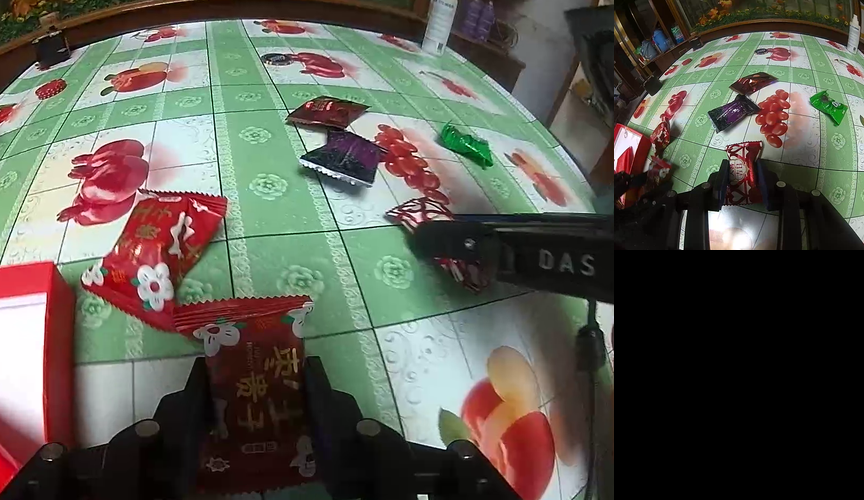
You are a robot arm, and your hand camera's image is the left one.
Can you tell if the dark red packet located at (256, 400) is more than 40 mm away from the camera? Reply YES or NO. YES.
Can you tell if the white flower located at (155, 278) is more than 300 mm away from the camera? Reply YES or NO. NO.
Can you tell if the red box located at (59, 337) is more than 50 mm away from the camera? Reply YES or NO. YES.
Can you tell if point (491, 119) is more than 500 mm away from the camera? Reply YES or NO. NO.
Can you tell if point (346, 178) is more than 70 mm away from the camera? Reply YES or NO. YES.
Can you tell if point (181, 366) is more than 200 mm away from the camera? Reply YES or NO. NO.
